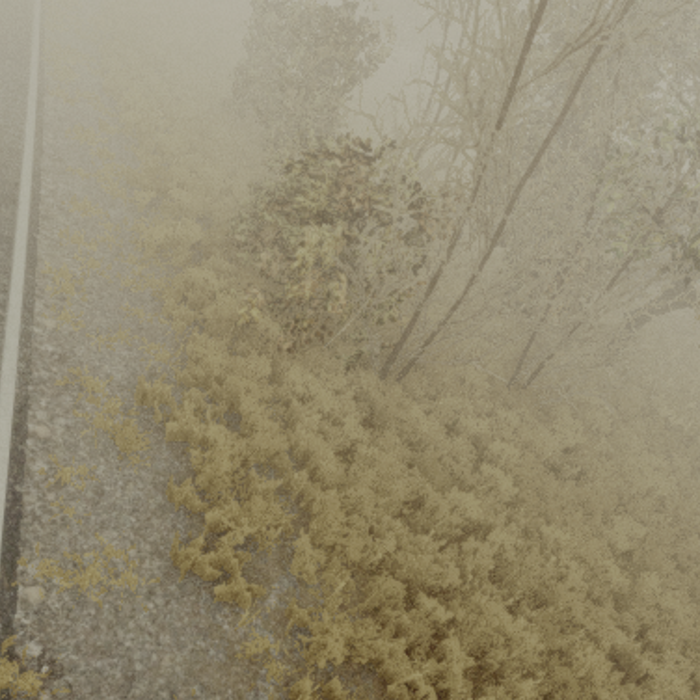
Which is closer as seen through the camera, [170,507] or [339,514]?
[170,507]

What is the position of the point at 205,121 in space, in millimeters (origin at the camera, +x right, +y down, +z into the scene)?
(-4078, -6294, 16448)

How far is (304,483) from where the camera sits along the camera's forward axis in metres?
7.68

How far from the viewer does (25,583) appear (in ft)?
16.8

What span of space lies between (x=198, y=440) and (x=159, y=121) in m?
10.5

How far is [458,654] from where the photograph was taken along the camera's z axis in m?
6.52

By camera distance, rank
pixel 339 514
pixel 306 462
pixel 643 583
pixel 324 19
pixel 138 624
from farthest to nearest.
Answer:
1. pixel 324 19
2. pixel 643 583
3. pixel 306 462
4. pixel 339 514
5. pixel 138 624

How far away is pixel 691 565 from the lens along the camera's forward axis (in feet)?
33.9

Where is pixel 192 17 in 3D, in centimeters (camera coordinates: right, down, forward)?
(-681, -1406, 2533)

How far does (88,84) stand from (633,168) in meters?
13.1

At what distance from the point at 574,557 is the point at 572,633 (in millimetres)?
1421

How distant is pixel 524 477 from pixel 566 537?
107cm

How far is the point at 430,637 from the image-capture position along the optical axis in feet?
23.1

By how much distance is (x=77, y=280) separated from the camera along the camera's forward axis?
8906 millimetres

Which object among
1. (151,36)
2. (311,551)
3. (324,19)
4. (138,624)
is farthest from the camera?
(151,36)

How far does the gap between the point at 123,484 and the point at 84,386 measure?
1583 millimetres

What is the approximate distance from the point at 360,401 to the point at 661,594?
5.43 meters

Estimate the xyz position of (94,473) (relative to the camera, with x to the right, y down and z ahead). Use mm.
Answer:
(-2921, 1411, 6408)

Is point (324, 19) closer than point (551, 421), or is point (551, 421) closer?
point (551, 421)

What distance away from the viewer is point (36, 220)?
373 inches

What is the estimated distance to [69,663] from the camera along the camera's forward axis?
190 inches

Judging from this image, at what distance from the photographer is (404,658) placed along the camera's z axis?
21.0 feet

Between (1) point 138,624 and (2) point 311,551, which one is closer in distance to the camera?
(1) point 138,624
